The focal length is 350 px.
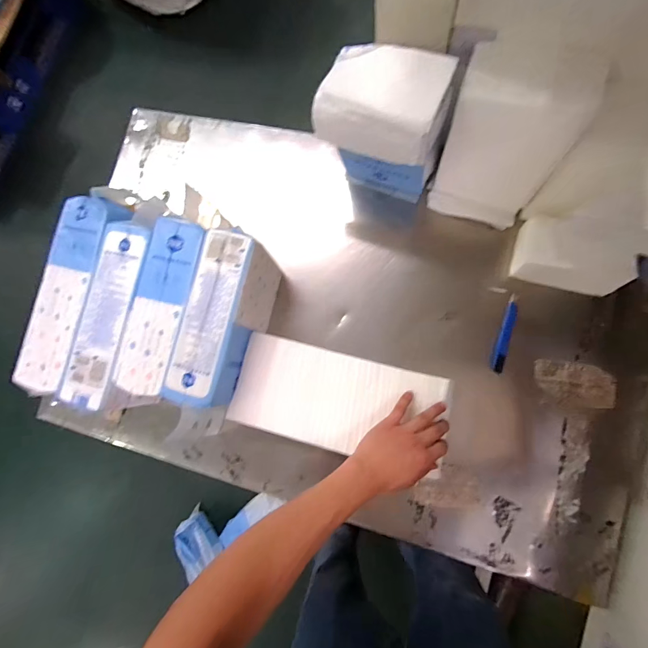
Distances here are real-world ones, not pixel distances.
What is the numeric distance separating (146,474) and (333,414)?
1501mm

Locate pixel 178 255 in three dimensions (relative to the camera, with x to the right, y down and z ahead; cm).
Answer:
(-23.3, -10.7, 56.2)

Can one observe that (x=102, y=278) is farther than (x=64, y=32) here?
No

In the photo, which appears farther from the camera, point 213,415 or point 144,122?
point 144,122

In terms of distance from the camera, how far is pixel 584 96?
437mm

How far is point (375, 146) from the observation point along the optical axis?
500mm

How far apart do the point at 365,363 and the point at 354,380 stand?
1.30 inches

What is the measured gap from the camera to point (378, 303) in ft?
2.172

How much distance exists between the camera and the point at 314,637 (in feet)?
1.775

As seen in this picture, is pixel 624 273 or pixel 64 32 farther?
pixel 64 32

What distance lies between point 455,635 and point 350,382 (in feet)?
1.594

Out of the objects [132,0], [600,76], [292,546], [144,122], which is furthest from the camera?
[132,0]

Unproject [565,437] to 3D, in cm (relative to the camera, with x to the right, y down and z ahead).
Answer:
(40.5, 19.3, 57.1)

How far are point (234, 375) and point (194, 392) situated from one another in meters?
0.075

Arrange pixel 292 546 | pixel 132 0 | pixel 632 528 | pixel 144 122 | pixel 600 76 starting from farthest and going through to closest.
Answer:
pixel 132 0, pixel 144 122, pixel 632 528, pixel 600 76, pixel 292 546

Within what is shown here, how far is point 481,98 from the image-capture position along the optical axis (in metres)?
0.440

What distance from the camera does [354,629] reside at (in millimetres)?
532

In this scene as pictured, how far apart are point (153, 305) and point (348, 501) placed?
16.40 inches

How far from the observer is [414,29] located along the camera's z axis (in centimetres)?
46.5

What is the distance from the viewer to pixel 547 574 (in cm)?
54.3

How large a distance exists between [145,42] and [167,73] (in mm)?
137

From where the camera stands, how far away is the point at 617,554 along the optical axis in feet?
1.737

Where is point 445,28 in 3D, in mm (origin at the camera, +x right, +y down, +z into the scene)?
(155, -376, 457)
